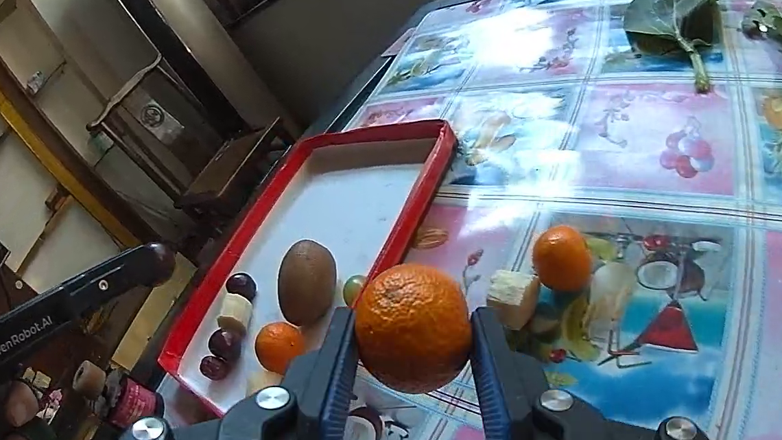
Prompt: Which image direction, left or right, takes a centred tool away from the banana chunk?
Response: left

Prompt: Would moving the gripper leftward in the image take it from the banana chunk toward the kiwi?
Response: yes

